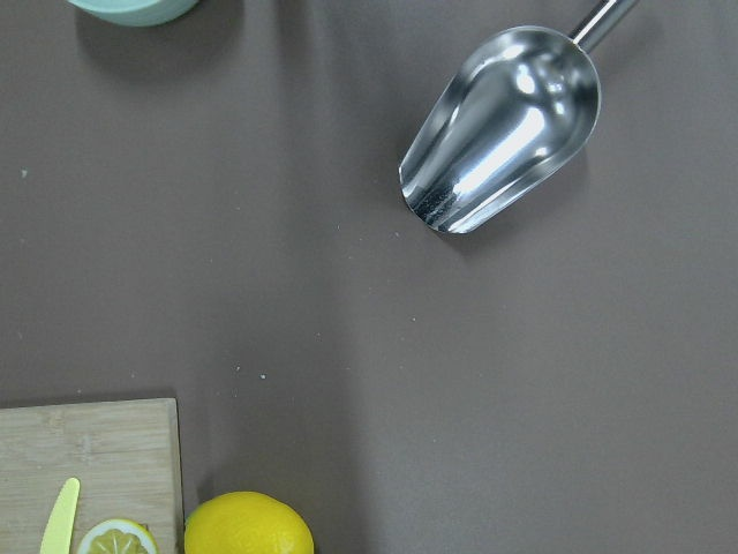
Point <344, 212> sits 39.9 cm from the camera.
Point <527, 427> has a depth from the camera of 37.8 cm.
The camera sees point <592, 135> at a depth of 38.9 cm.
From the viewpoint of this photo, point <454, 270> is 39.0 cm away.
